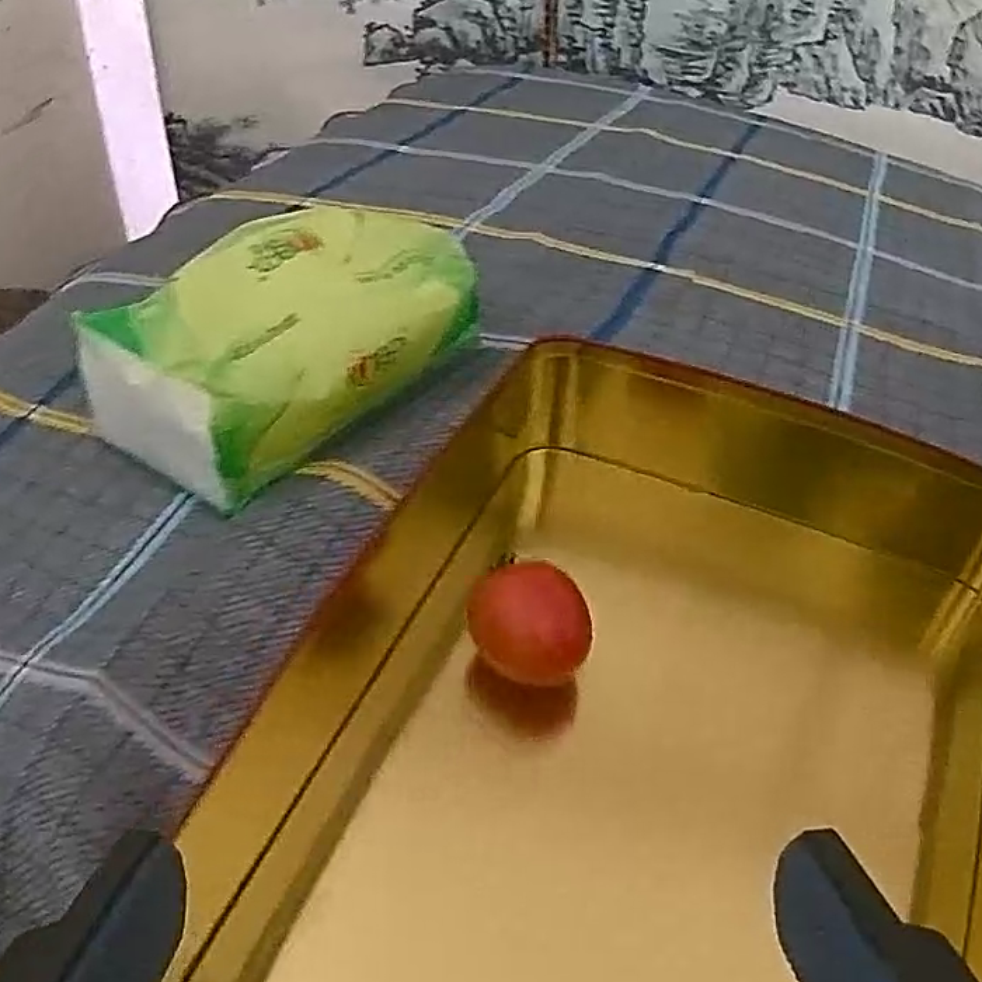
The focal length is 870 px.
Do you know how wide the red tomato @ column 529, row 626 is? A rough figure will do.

3 cm

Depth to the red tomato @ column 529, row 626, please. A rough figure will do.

22 cm

